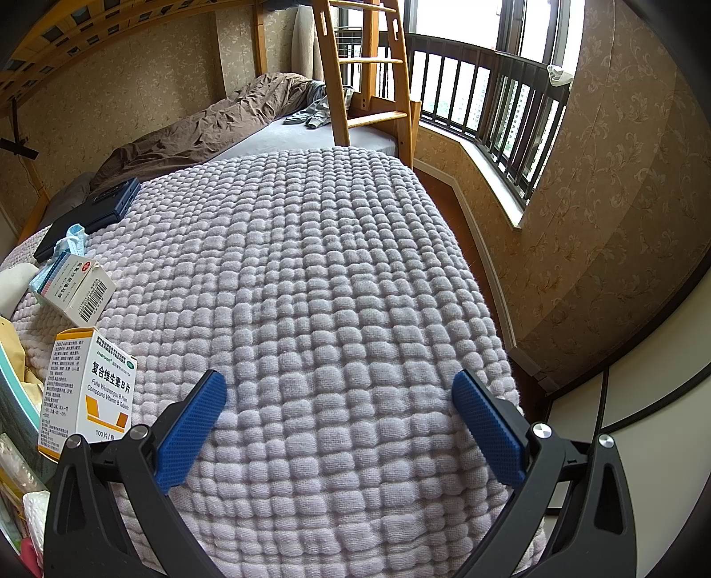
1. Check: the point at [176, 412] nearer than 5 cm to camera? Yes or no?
No.
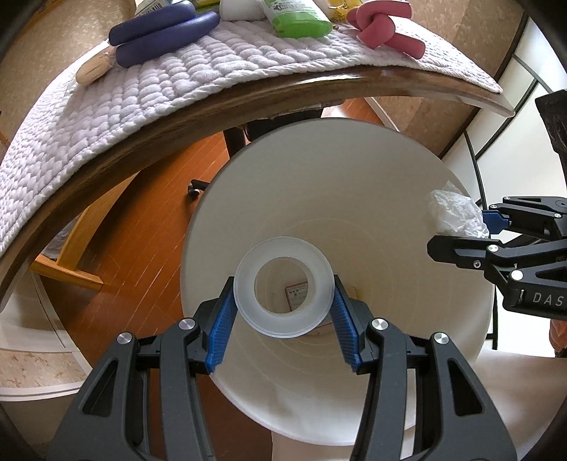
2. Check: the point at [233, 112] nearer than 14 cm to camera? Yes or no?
Yes.
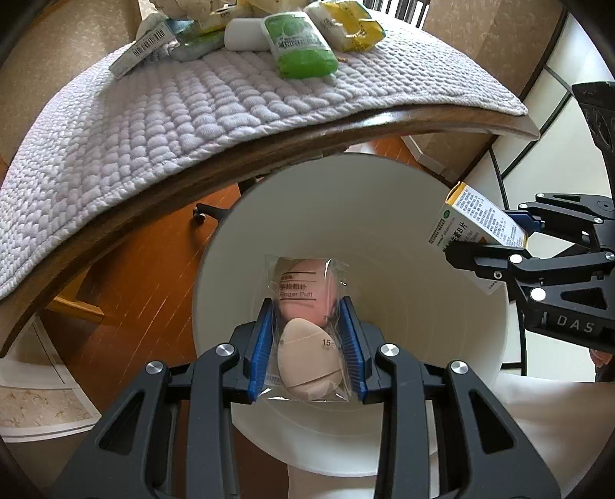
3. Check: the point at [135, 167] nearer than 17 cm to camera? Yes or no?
Yes.
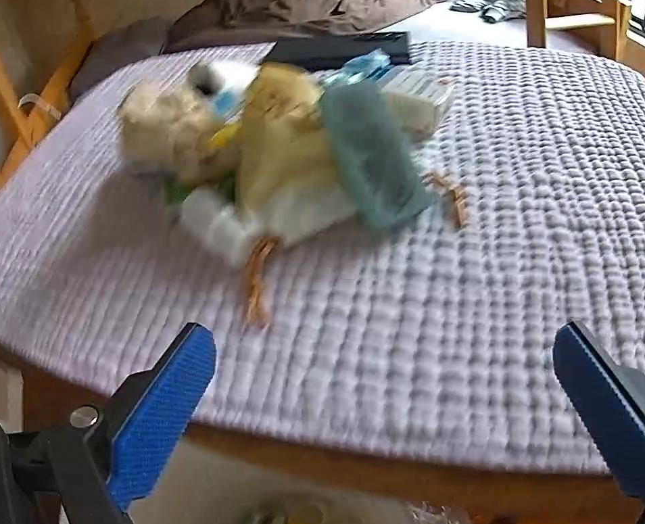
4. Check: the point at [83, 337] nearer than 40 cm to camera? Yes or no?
Yes.
